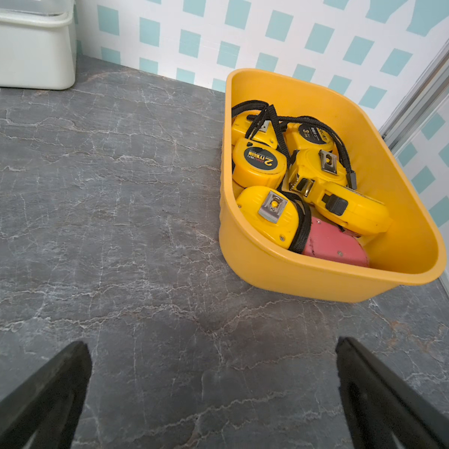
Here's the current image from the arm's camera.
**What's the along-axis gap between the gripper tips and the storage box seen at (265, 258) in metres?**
0.069m

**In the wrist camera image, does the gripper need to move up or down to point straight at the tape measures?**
Up

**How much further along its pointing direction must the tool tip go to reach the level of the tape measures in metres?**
0.189m

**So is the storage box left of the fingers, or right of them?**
Right

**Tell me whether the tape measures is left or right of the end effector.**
Right

